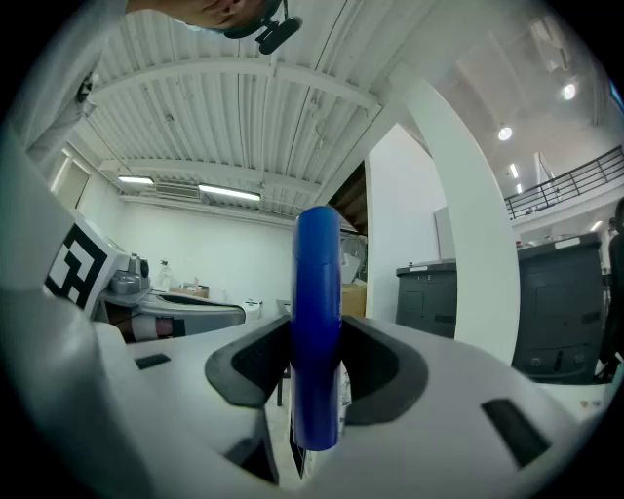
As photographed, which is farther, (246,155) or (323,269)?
(246,155)

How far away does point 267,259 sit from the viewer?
3.441 metres

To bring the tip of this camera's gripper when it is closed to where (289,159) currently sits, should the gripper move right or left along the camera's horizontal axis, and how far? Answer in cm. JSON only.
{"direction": "left", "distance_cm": 41.5}

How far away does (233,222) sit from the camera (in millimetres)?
3333

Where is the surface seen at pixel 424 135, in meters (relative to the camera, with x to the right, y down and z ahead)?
(0.549, -0.555, 0.553)

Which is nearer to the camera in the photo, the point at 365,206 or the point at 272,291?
the point at 365,206

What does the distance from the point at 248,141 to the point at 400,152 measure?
2149 mm

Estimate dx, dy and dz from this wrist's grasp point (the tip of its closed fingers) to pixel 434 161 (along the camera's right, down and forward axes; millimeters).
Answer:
(540, -431, 408)

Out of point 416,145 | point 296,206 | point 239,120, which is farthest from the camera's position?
point 296,206

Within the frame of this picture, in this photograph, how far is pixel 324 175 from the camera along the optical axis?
2.318m

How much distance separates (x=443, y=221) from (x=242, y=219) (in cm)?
391.8

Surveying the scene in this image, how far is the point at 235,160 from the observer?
2034mm

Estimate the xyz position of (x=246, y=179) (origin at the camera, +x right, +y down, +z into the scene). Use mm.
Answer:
(-1186, -1071, 2204)

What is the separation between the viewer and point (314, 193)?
2513mm

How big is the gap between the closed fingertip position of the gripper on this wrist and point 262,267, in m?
3.549

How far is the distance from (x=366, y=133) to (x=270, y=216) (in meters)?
2.666

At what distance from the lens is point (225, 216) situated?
3.233 metres

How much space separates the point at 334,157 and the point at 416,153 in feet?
4.698

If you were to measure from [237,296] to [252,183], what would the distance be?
8.248 feet

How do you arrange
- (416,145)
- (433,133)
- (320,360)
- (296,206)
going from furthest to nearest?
(296,206)
(416,145)
(433,133)
(320,360)

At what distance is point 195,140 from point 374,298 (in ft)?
9.923

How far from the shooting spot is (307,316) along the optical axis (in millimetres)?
82

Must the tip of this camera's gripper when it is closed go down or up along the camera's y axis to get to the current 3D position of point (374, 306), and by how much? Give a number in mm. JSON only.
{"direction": "down", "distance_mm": 466}

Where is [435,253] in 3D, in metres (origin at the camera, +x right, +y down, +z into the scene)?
(1.442, 0.121, 1.524)

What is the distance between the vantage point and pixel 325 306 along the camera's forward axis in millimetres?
83

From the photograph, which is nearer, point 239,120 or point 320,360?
point 320,360

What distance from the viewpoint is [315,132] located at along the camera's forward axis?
5.041 feet
